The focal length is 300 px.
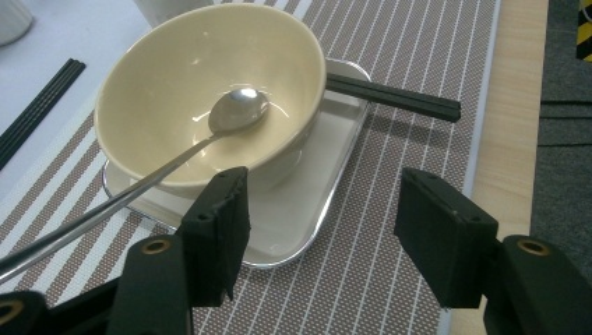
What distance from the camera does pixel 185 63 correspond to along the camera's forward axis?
19.7 centimetres

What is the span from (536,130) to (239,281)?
0.744ft

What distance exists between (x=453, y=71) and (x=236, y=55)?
15.7 centimetres

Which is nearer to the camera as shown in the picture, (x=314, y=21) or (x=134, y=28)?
(x=314, y=21)

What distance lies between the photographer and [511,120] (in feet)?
0.716

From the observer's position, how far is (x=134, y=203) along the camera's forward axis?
20.2cm

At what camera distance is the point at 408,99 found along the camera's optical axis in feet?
0.611

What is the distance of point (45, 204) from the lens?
0.717 ft

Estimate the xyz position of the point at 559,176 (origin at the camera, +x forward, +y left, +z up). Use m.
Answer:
(0.821, -0.718, -0.024)

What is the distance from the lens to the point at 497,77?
237 millimetres

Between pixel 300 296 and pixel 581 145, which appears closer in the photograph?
pixel 300 296

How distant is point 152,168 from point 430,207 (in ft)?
0.472

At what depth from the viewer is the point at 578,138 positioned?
861 millimetres

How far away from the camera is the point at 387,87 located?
0.192 metres

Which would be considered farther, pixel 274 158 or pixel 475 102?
pixel 475 102

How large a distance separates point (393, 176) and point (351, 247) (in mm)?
53

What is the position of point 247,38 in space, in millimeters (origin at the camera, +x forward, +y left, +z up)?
(193, 30, 82)
